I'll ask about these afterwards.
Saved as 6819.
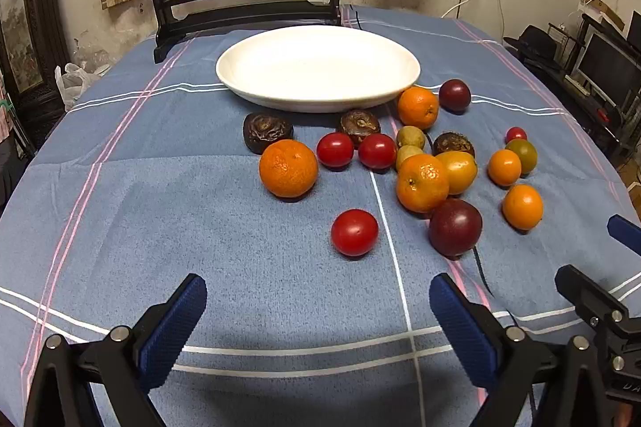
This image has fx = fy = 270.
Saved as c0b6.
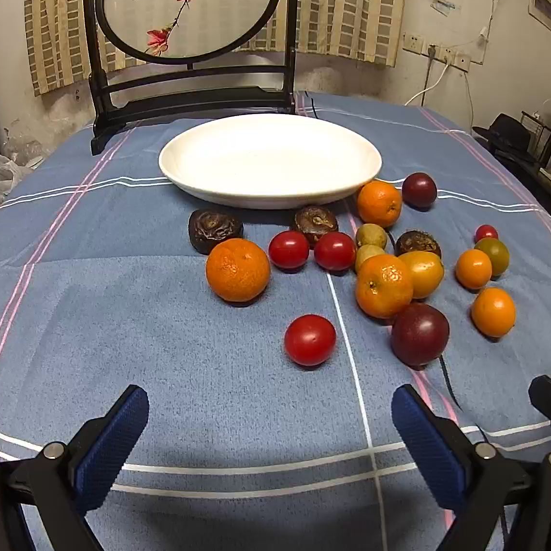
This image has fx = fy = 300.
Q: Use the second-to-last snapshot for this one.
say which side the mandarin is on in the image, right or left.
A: Right.
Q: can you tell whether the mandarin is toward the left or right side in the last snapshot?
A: Right.
